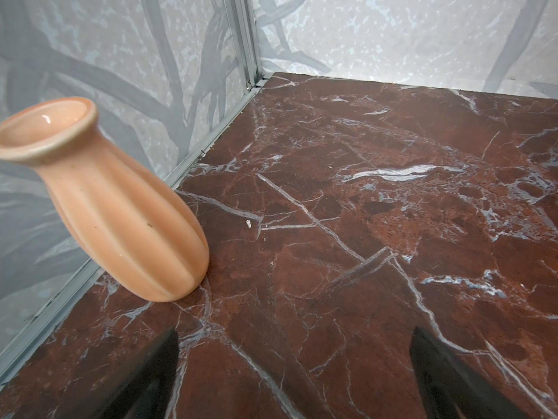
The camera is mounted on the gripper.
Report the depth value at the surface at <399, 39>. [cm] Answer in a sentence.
The camera is separated from the surface at <399, 39> by 33.5 cm.
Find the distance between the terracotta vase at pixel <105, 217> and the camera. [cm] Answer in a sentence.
The range from the camera to the terracotta vase at pixel <105, 217> is 11.7 cm.
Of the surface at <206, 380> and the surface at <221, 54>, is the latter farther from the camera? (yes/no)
yes
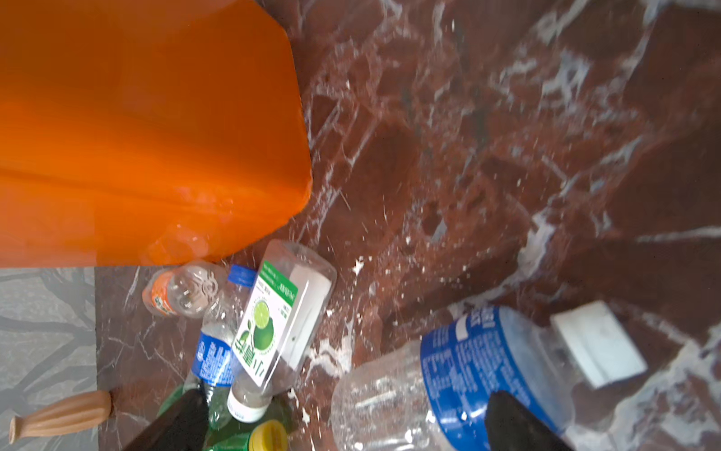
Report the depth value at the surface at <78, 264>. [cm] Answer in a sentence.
The camera is separated from the surface at <78, 264> by 28.5 cm.
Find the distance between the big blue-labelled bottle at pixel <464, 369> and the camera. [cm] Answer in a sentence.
The range from the camera to the big blue-labelled bottle at pixel <464, 369> is 15.0 cm.
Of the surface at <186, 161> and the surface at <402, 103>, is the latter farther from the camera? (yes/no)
yes
